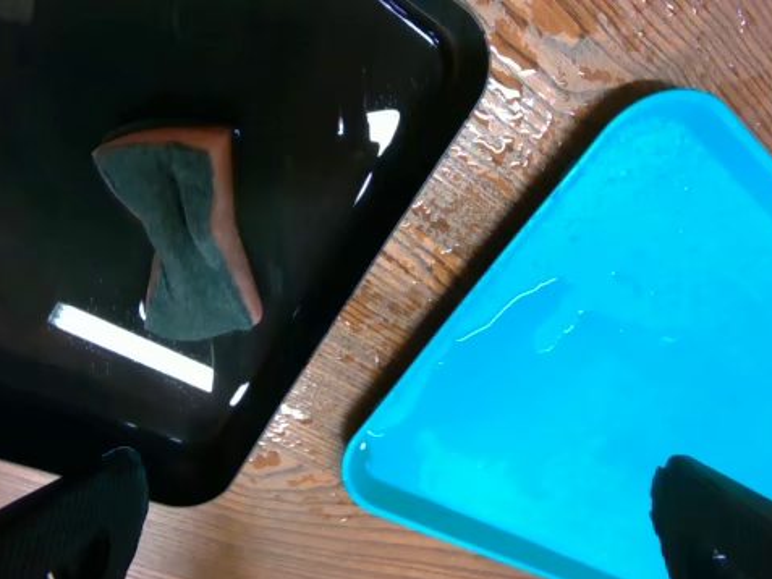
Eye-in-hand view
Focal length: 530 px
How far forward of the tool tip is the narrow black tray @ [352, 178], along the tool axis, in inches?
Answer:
That'd be 7.0 in.
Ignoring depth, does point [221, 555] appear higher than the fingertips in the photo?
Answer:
No.
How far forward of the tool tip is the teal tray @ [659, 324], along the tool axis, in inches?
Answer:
That'd be 8.4 in.
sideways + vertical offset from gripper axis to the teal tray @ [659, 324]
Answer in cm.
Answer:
It's 16.0 cm right and 8.9 cm down.
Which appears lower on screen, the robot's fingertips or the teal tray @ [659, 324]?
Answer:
The robot's fingertips are lower in the picture.
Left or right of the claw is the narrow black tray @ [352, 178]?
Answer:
My answer: left.
